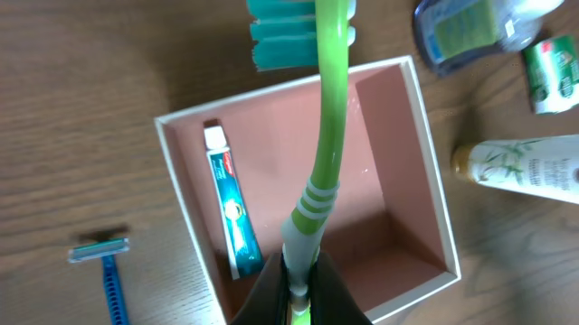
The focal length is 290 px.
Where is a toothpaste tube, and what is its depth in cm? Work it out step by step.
Position in the image: (244, 253)
Edges: (218, 126), (248, 273)
Size in pixels = √((248 - 218)² + (273 - 126)²) = 150 px
Real size ≈ 14.1 cm
Depth = focal length × real size / size in pixels = 290 × 14.1 / 150 = 27.3 cm
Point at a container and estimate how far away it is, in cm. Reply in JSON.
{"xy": [386, 242], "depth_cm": 32.5}
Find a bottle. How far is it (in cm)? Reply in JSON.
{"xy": [467, 30], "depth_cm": 26.4}
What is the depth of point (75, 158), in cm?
24.8
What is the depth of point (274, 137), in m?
0.289
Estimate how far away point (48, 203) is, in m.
0.244
